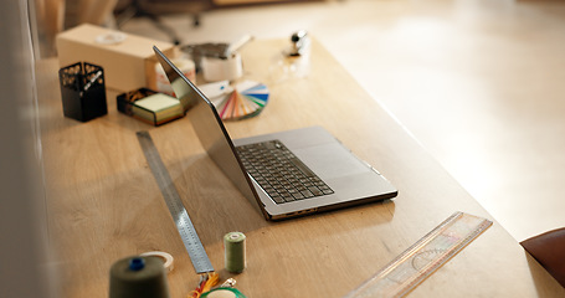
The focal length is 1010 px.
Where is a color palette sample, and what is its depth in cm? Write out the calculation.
Pixel: (237, 98)
Endpoints: (204, 93), (267, 99)
Apparent size = √((267 - 204)² + (99 - 93)²) = 63 px
Actual size ≈ 9.7 cm
Depth = focal length · actual size / apparent size = 1010 · 9.7 / 63 = 155.5 cm
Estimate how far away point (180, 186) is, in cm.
131.1
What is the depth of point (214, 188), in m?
1.305
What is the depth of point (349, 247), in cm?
117.6
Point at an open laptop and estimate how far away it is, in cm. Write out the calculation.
Pixel: (280, 162)
Endpoints: (153, 47), (394, 196)
Apparent size = √((394 - 153)² + (196 - 47)²) = 283 px
Actual size ≈ 36.6 cm
Depth = focal length · actual size / apparent size = 1010 · 36.6 / 283 = 130.6 cm
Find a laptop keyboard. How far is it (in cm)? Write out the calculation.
Pixel: (281, 173)
Endpoints: (237, 147), (329, 194)
Apparent size = √((329 - 237)² + (194 - 147)²) = 103 px
Actual size ≈ 13.5 cm
Depth = focal length · actual size / apparent size = 1010 · 13.5 / 103 = 132.4 cm
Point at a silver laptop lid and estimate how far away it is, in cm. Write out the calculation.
Pixel: (209, 128)
Endpoints: (155, 46), (263, 214)
Apparent size = √((263 - 155)² + (214 - 46)²) = 200 px
Actual size ≈ 25.4 cm
Depth = focal length · actual size / apparent size = 1010 · 25.4 / 200 = 128.3 cm
